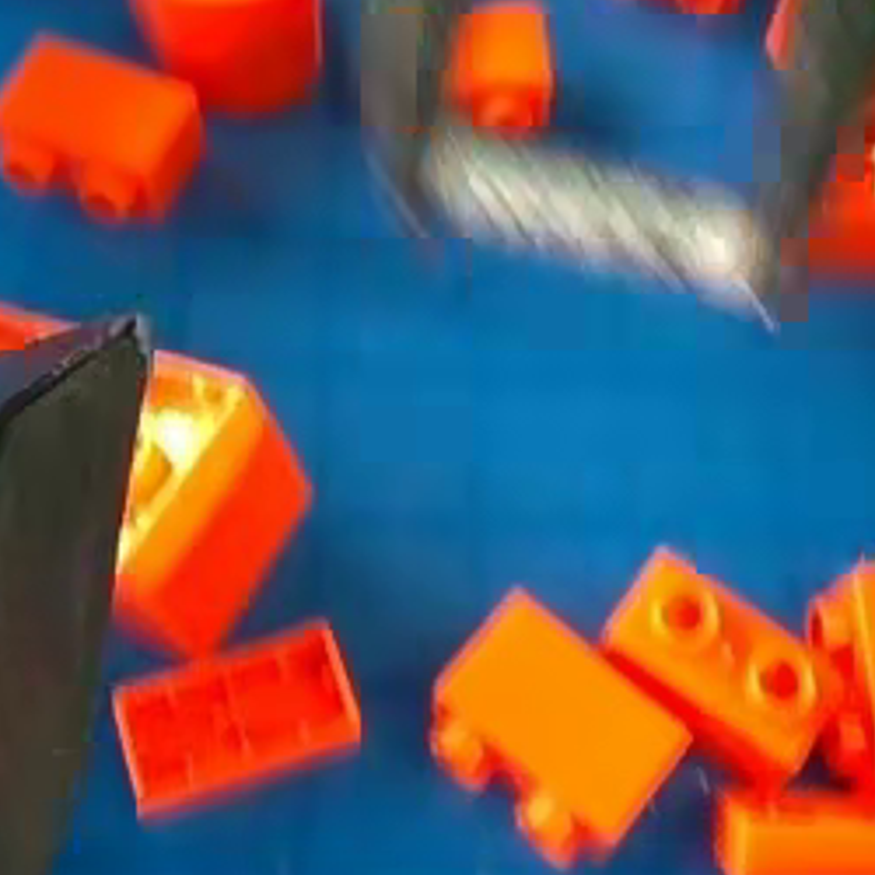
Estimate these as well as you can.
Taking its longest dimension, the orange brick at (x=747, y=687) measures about three centimetres.
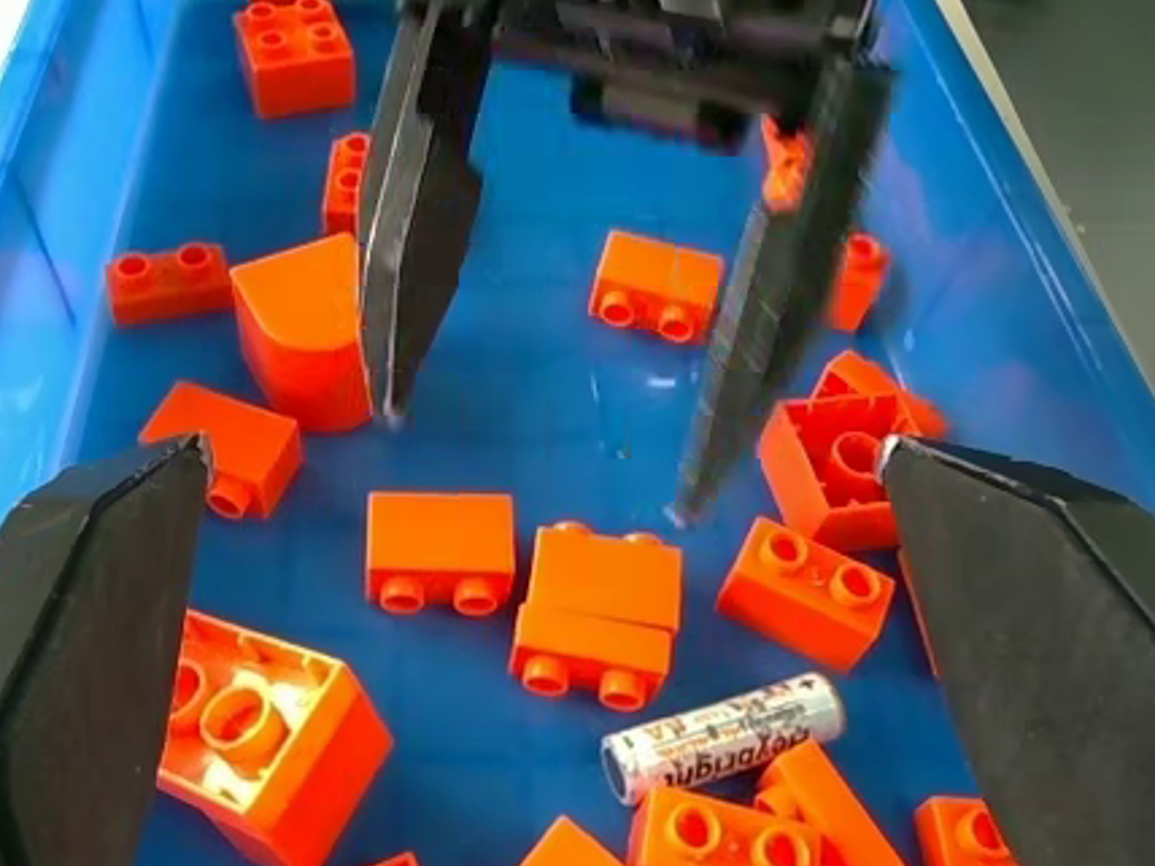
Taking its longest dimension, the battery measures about five centimetres.
